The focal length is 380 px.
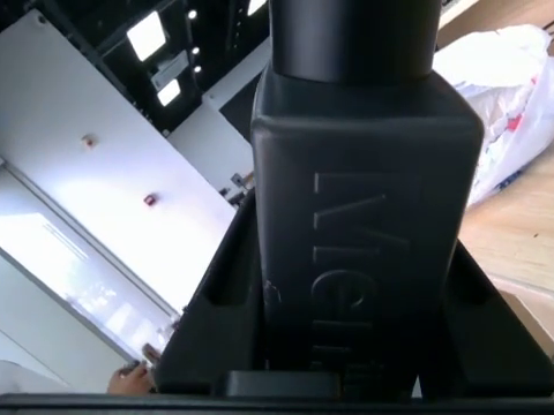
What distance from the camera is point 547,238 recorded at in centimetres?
32.5

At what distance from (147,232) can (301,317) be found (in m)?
3.72

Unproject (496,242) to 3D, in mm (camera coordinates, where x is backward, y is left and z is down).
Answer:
(-376, -228, 37)

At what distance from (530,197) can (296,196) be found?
421mm

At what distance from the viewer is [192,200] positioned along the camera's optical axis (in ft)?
11.90

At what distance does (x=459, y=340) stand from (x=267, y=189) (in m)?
0.05

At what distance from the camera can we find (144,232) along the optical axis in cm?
359.3

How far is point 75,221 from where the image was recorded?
3.50 m

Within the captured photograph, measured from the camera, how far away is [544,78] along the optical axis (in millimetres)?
400

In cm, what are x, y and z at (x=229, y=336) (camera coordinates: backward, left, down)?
(-7.3, 0.9, 2.5)

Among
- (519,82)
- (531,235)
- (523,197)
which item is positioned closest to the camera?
(531,235)

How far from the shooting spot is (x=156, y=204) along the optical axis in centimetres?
357.2

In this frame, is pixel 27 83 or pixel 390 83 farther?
pixel 27 83

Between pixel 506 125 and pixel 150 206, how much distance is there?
11.330ft

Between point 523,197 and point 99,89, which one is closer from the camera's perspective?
point 523,197

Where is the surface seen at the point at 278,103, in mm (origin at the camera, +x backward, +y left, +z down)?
(-60, 0, -16)

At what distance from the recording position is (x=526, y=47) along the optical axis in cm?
44.3

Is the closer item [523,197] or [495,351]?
[495,351]

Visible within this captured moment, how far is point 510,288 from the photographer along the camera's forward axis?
0.33 m

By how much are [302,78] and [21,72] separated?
12.904 feet

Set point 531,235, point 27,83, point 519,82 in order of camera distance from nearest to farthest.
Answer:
point 531,235, point 519,82, point 27,83

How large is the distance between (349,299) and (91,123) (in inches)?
147.55

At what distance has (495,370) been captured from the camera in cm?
6.4
